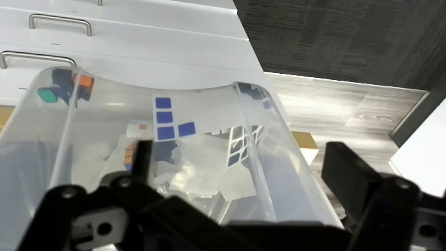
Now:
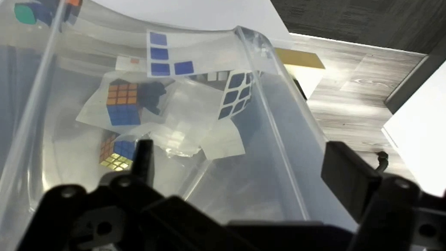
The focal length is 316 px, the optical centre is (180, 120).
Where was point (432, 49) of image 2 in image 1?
[432, 86]
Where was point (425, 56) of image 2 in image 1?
[426, 92]
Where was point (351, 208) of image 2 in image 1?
on the gripper
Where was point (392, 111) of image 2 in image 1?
[398, 145]
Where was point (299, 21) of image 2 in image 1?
[302, 65]
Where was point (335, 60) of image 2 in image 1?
[338, 98]
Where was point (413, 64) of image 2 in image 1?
[415, 100]
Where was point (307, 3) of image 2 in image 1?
[308, 48]
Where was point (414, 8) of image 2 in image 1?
[410, 50]
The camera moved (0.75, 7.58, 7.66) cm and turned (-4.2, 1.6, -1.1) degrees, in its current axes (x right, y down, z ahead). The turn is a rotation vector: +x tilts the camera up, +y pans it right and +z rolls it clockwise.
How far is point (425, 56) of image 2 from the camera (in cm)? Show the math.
Match in image 1: (426, 92)
Lens distortion: small
Without the rotation = (426, 92) rotated by (4.2, -1.6, 1.1) degrees = (415, 74)
Shift in y = 74 - 56 = 18 px
Pixels from centre = 74 - 120 = -46 px
Depth = (focal length * move down - pixels from centre * move ahead) / shift = (316 * 7.58 - (-46) * 7.66) / 18 = (2395.28 - (-352.36)) / 18 = 2747.64 / 18 = 152.6 cm
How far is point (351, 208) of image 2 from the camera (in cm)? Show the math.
Match in image 1: it moves with the camera, so can't triangulate
Depth by eye: about 13.6 cm
